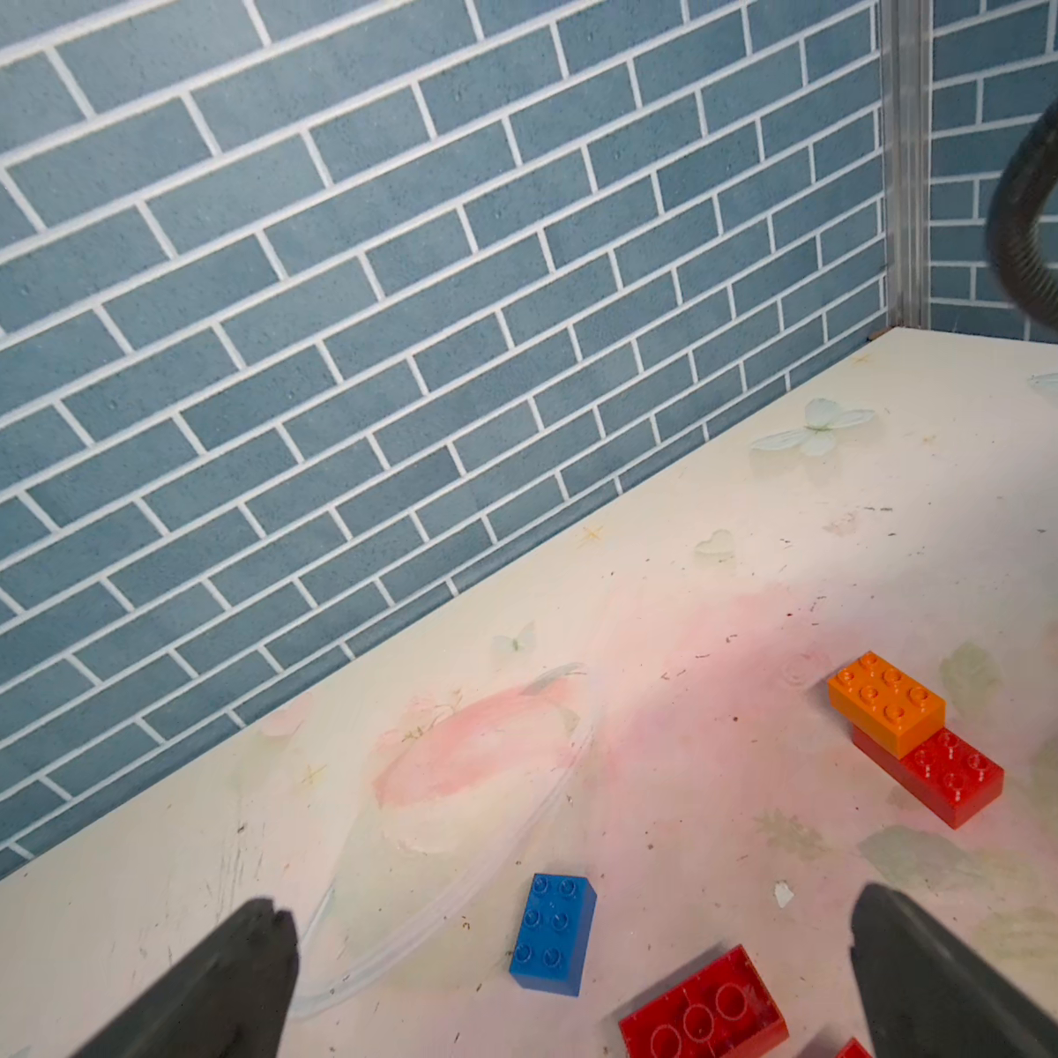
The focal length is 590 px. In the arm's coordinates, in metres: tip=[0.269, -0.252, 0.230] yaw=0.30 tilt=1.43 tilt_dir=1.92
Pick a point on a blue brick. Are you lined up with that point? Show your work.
Blue brick: at (552, 930)
Where the gripper would land if lowered vertically: below the picture
Error right in the picture ≈ -0.076 m
Error up in the picture ≈ 0.098 m
Picture right, in the arm's axes = (cos(yaw), sin(yaw)) = (cos(0.30), sin(0.30)) = (0.955, 0.296)
Picture up, in the arm's axes = (-sin(yaw), cos(yaw)) = (-0.296, 0.955)
Move = error right × picture right + error up × picture up = -0.076 × (0.955, 0.296) + 0.098 × (-0.296, 0.955) = (-0.102, 0.071) m
Target = tip + move = (0.269, -0.252) + (-0.102, 0.071) = (0.167, -0.181) m
Length of the move = √((-0.102)² + 0.071²) = 0.124 m
Lined up (within 0.02 m)? 0.124 ≥ 0.02, so no
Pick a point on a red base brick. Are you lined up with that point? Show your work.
Red base brick: at (947, 778)
Where the gripper would land if lowered vertically: below the picture
Error right in the picture ≈ 0.128 m
Error up in the picture ≈ 0.130 m
Picture right, in the arm's axes = (cos(yaw), sin(yaw)) = (cos(0.30), sin(0.30)) = (0.955, 0.296)
Picture up, in the arm's axes = (-sin(yaw), cos(yaw)) = (-0.296, 0.955)
Move = error right × picture right + error up × picture up = 0.128 × (0.955, 0.296) + 0.130 × (-0.296, 0.955) = (0.084, 0.162) m
Target = tip + move = (0.269, -0.252) + (0.084, 0.162) = (0.353, -0.090) m
Length of the move = √(0.084² + 0.162²) = 0.182 m
Lined up (within 0.02 m)? 0.182 ≥ 0.02, so no
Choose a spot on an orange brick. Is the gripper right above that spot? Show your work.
Orange brick: at (884, 701)
Where the gripper would land if lowered vertically: below the picture
Error right in the picture ≈ 0.112 m
Error up in the picture ≈ 0.163 m
Picture right, in the arm's axes = (cos(yaw), sin(yaw)) = (cos(0.30), sin(0.30)) = (0.955, 0.296)
Picture up, in the arm's axes = (-sin(yaw), cos(yaw)) = (-0.296, 0.955)
Move = error right × picture right + error up × picture up = 0.112 × (0.955, 0.296) + 0.163 × (-0.296, 0.955) = (0.059, 0.189) m
Target = tip + move = (0.269, -0.252) + (0.059, 0.189) = (0.328, -0.063) m
Length of the move = √(0.059² + 0.189²) = 0.198 m
Lined up (within 0.02 m)? 0.198 ≥ 0.02, so no
